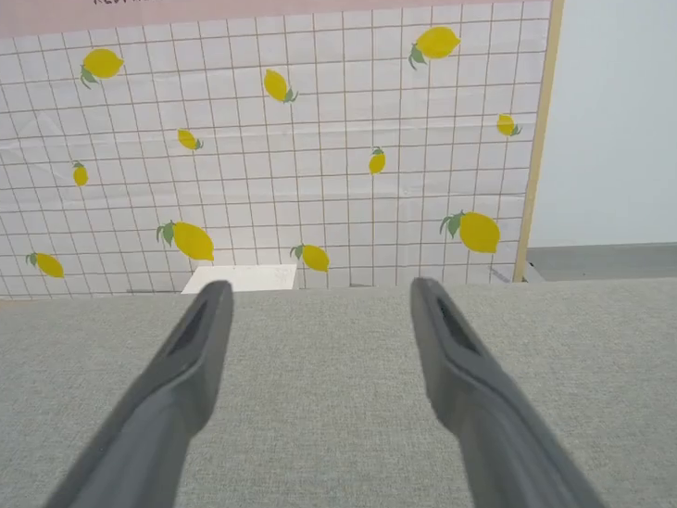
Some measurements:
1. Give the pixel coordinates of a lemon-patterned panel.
<230, 158>
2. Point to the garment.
Garment not found
